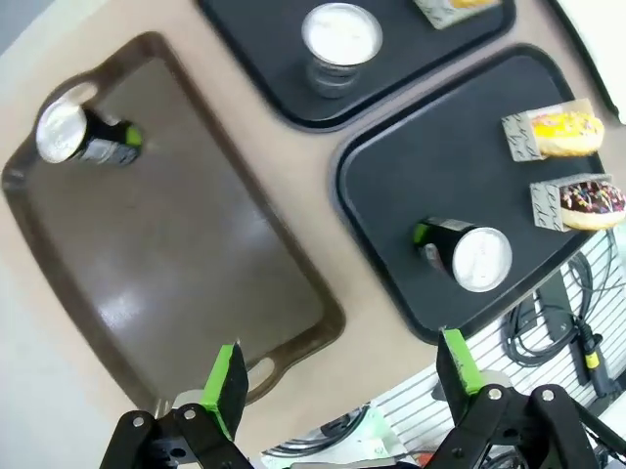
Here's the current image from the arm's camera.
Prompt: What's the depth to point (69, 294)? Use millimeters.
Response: 348mm or so.

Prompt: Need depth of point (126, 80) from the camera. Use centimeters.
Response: Approximately 32.0cm.

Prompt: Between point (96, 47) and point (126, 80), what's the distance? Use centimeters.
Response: Roughly 5.9cm.

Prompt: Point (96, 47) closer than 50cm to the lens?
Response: Yes

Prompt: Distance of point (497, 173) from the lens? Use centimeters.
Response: The camera is 38.2cm from point (497, 173).

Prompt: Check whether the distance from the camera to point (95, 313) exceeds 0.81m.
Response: No

